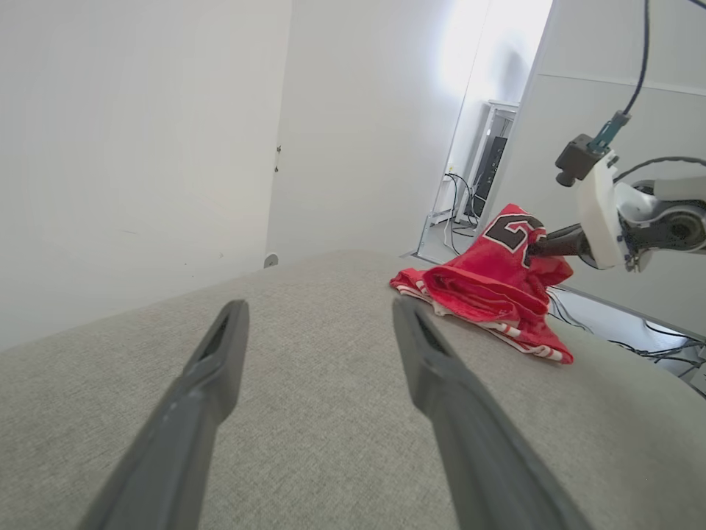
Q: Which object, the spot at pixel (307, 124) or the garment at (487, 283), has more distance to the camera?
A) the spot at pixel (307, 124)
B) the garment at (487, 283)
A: A
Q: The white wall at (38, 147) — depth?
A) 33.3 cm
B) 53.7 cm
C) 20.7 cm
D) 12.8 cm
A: A
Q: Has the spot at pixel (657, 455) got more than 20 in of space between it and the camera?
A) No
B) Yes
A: A
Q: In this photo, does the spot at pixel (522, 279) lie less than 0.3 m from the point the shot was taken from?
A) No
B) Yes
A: A
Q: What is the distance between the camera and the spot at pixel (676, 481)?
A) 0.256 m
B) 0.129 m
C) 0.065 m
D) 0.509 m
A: A
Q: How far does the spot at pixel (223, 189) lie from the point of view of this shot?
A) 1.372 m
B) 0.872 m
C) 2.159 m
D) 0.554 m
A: D
